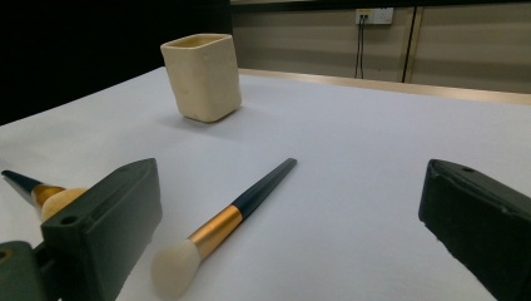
Which is shorter in length in real life, the gold ferrule located at <211, 235> or the cream square cup located at <198, 54>? Answer in JSON.
Answer:
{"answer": "gold ferrule"}
Compared with the cream square cup located at <198, 54>, is the gold-ferruled makeup brush located at <178, 260> down or up in the picture? Answer in JSON.
Answer:
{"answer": "down"}
In camera-relative terms, what left/right, up/down and forward/back movement carries the gold ferrule located at <211, 235> to the position of the cream square cup located at <198, 54>? Give it in m. A rough figure will do. Count right and up and forward as positive. Answer in JSON.
Answer:
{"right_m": -0.04, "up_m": 0.18, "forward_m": 0.14}
Which way does the cream square cup located at <198, 54> need to move relative to the camera to reach the gold-ferruled makeup brush located at <178, 260>, farther or closer? Answer in JSON.
Answer:
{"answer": "closer"}
Which way does the gold-ferruled makeup brush located at <178, 260> need to move, left or right, to be horizontally centred in the photo? Answer in JSON.
Answer:
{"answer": "right"}
